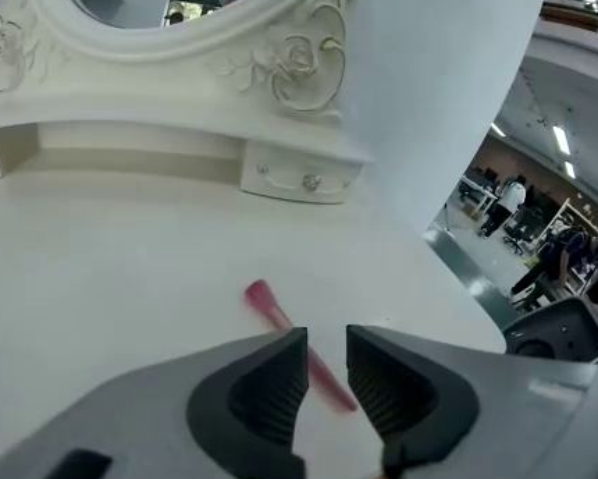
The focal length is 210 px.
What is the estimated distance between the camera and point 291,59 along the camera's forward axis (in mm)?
253

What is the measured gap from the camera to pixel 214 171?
0.998 ft

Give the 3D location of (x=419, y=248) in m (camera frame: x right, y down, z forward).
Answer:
(0.195, 0.016, 0.309)

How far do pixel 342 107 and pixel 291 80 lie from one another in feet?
0.445

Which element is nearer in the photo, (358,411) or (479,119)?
(358,411)

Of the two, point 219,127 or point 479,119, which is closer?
point 219,127

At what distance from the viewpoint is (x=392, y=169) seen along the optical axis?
0.506 metres

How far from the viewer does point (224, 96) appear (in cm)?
27.2

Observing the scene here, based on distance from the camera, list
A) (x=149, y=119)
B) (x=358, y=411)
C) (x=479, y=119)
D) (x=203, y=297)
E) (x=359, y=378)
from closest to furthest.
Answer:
(x=359, y=378), (x=358, y=411), (x=203, y=297), (x=149, y=119), (x=479, y=119)

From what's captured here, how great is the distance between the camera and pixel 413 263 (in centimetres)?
26.9

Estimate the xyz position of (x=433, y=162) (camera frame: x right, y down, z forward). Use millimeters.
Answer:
(395, -229, 525)

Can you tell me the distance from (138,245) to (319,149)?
225 millimetres

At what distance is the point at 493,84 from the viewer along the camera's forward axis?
1.226 ft

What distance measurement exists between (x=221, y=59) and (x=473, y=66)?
1.965 ft

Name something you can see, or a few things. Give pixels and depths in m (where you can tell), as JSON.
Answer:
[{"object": "white worktop", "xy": [79, 280]}, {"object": "thin pink stick", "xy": [276, 308], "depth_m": 0.168}]

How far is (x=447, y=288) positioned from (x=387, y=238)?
113 mm

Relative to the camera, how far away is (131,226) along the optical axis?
0.185m

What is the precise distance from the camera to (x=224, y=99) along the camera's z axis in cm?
27.4
